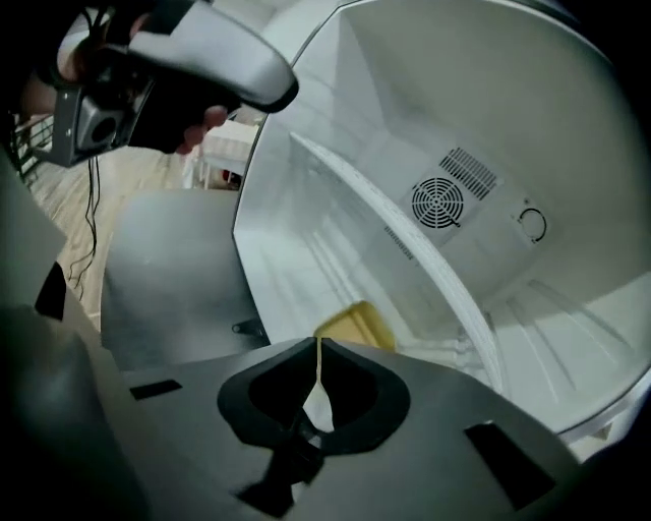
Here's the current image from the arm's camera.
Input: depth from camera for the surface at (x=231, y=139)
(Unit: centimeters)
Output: Estimated at 78.2 cm.
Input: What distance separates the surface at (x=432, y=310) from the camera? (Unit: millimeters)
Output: Roughly 225 mm from the viewpoint.
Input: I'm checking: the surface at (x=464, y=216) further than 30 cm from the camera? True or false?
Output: False.
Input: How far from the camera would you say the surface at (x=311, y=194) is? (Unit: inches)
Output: That's 12.2 in.
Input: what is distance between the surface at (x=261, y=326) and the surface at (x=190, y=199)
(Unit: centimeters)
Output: Close to 40.3 cm.
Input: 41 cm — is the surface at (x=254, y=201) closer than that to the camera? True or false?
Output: True.
